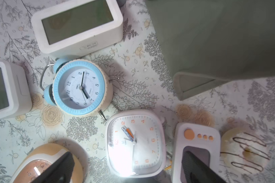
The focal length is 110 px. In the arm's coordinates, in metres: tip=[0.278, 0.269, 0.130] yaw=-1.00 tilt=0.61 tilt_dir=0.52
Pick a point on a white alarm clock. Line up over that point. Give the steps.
White alarm clock: at (134, 135)
Spot straight below the gripper: (126, 138)
Error right in the picture: about 0.012 m
Error up in the picture: about 0.004 m
Picture right, in the arm's axes = (cos(yaw), sin(yaw)) = (cos(-1.00), sin(-1.00)) = (0.540, -0.841)
Picture up, in the arm's axes = (-sin(yaw), cos(yaw)) = (0.841, 0.540)
Move = error right * picture right + error up * picture up = 0.012 * (0.540, -0.841) + 0.004 * (0.841, 0.540) = (0.010, -0.008) m
Goal = tip + move = (0.278, 0.269) + (0.010, -0.008) = (0.288, 0.261) m
Length of the move = sqrt(0.010^2 + (-0.008)^2) = 0.013 m
Lined up before moving (within 0.02 m)? 0.013 < 0.02, so yes
